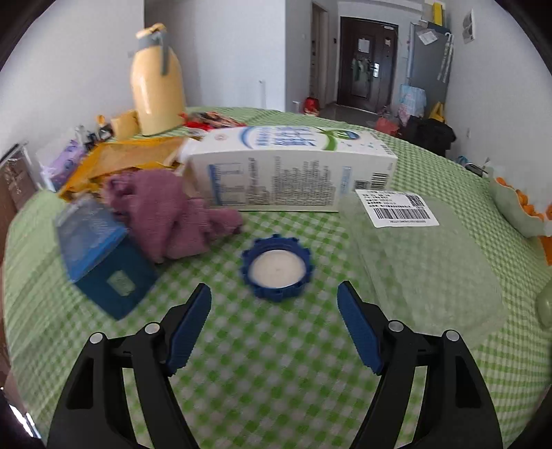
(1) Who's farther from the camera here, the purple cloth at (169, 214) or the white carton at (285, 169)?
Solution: white carton
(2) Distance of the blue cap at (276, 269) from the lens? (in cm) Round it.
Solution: 16
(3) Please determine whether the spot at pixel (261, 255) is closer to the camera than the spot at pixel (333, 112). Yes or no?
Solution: yes
